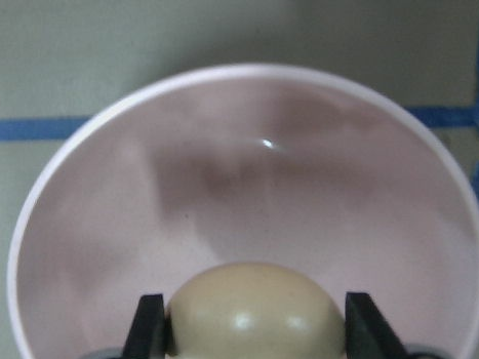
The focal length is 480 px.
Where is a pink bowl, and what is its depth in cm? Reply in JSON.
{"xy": [285, 165], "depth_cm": 20.0}
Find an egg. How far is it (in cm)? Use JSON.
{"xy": [257, 329], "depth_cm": 14.3}
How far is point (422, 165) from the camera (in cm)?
15.2
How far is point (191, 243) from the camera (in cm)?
21.0
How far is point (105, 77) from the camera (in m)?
0.201
